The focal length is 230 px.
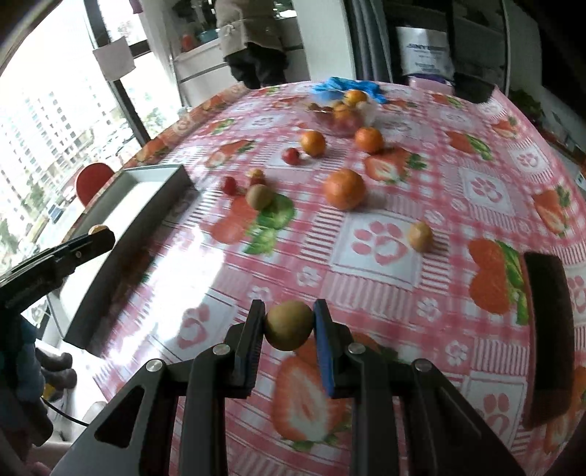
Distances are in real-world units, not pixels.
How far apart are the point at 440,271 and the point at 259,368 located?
157 mm

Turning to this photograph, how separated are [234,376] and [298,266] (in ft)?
0.411

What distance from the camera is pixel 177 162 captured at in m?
0.383

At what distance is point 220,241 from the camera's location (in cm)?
22.2

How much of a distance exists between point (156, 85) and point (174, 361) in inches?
88.45

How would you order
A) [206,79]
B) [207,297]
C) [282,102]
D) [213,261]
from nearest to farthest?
[207,297], [213,261], [282,102], [206,79]

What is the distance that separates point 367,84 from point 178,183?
1.564 feet

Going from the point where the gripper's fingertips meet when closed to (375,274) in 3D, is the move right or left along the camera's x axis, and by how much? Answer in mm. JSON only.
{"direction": "right", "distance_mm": 67}

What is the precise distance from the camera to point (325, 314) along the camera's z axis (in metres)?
0.100

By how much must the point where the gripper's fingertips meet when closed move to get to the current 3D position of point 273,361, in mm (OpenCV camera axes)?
(-11, 41, 14)

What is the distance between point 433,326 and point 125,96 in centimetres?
206.6

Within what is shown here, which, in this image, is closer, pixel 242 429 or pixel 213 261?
pixel 242 429

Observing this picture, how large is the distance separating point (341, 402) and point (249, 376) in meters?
0.085

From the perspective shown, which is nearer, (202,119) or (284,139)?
(284,139)

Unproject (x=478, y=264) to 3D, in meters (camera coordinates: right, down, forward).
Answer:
(0.166, 0.013, 0.143)

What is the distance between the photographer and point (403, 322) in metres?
0.138

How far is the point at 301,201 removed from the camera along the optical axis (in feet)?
0.755

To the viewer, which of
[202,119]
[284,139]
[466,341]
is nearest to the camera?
[466,341]

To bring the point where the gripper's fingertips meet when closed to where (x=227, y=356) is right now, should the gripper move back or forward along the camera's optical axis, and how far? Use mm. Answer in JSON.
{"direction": "back", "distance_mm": 57}

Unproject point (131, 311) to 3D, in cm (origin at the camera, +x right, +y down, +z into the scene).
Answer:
(-16.8, 6.5, 19.4)

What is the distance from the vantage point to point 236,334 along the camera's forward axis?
0.089 meters

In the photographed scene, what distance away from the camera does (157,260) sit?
229 mm

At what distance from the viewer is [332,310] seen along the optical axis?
157 mm

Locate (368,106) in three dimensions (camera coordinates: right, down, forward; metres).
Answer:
(0.120, -0.214, 0.269)

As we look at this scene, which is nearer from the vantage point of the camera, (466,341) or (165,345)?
(466,341)

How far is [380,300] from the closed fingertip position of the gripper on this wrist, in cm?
7.0

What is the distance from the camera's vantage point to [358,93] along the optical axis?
279 mm
